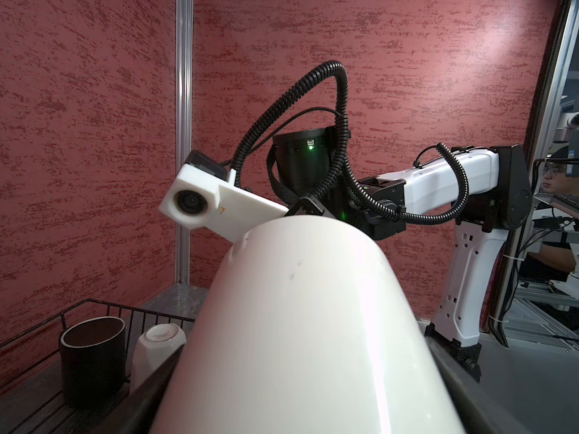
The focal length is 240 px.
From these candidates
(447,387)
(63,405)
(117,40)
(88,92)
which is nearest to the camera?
(447,387)

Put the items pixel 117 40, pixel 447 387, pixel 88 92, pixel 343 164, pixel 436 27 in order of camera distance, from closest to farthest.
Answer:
pixel 447 387
pixel 343 164
pixel 88 92
pixel 117 40
pixel 436 27

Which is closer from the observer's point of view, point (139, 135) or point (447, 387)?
point (447, 387)

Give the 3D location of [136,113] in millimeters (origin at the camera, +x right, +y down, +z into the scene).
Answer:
(-391, -249, 653)

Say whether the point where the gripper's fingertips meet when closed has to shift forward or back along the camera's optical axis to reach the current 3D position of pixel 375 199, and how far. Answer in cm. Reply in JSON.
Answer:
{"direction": "forward", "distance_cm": 16.3}

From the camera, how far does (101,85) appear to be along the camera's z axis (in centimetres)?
55.4

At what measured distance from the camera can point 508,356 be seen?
1.983 feet

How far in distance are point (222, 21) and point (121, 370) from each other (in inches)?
34.05

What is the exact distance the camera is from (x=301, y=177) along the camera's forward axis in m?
0.24

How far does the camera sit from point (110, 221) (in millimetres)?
618

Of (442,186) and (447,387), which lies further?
(442,186)

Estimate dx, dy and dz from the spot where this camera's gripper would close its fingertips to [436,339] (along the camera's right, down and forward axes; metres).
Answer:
(0.263, 0.157, 0.333)

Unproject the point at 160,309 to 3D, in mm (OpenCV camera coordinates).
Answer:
(-354, 240, 701)

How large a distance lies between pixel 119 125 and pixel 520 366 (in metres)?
1.13

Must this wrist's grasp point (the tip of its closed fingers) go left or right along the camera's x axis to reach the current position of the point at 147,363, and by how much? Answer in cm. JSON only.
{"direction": "left", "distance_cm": 21.0}

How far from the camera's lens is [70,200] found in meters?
0.52

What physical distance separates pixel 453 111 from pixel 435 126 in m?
0.06

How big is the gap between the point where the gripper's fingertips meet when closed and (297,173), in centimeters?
17.1

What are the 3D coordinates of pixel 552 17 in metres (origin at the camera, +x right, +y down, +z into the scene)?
(0.664, -0.470, 0.568)

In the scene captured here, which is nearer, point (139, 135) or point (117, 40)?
point (117, 40)

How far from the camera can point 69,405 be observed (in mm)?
405

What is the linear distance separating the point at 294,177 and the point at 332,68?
9.9 centimetres

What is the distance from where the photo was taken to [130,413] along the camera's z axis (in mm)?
66

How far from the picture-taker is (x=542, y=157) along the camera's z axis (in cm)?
59.4

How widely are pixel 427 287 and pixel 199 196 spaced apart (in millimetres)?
778

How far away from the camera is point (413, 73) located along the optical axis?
2.154 feet

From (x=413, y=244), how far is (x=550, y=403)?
0.41 m
